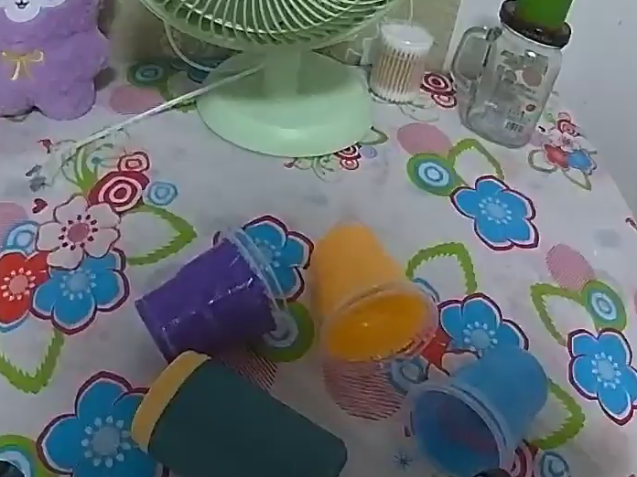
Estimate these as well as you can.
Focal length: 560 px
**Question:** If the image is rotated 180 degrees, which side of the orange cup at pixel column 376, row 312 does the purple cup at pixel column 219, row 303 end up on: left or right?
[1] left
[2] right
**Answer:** 2

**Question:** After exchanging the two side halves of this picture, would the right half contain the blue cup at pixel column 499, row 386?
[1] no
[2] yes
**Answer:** 1

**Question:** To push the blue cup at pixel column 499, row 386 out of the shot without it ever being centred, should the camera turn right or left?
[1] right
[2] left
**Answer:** 2

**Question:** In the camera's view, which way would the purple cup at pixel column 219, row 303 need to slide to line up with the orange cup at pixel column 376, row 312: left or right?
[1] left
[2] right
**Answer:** 2

